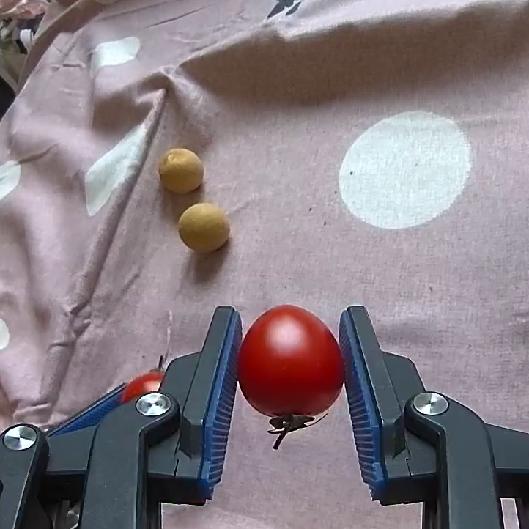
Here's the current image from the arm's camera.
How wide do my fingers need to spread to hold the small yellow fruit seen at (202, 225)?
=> 2.6 centimeters wide.
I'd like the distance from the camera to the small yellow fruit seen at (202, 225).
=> It's 22.4 centimeters away.
